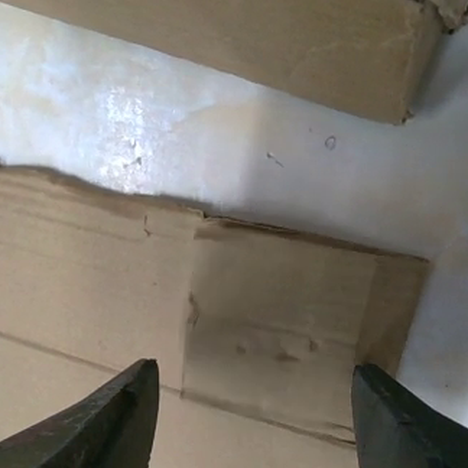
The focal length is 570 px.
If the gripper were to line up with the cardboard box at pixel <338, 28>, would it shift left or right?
right

